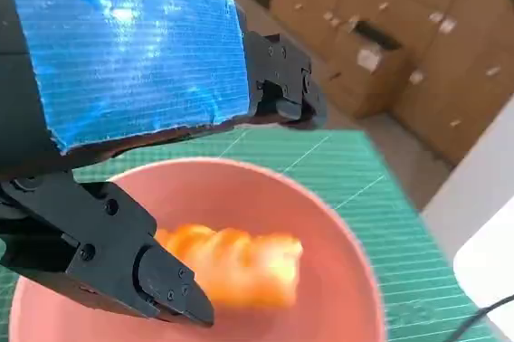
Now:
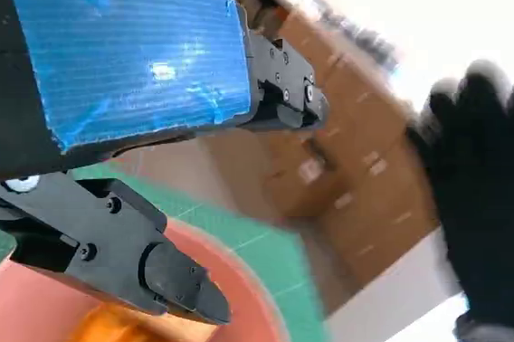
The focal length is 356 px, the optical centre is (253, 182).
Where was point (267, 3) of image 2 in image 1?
out of view
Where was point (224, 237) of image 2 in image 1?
[281, 156]
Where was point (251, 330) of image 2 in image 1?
[324, 243]
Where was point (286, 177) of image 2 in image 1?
[343, 77]
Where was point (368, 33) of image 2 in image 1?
out of view
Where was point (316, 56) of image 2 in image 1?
out of view
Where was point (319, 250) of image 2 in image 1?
[400, 141]
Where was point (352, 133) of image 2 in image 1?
[404, 0]
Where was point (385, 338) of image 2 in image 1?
[493, 211]
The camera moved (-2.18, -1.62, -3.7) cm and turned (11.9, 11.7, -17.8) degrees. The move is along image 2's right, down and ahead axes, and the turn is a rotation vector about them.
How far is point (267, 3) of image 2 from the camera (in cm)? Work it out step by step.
Same point in image 1: out of view, so can't triangulate
Depth: about 262.1 cm
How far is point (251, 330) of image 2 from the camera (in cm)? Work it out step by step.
Same point in image 1: (324, 243)
Lens distortion: small
With the camera's turn undone = (324, 243) rotated by (-11.9, -11.7, 17.8) degrees = (219, 329)
Disparity in x = 219 - 251 = -32 px
Pixels from centre = 219 - 253 = -34 px
Depth = (focal length * move right - pixels from centre * move ahead) / disparity = (356 * (-2.18) - (-34) * (-3.7)) / (-32) = (-776.08 - 125.8) / (-32) = -901.88 / (-32) = 28.2 cm
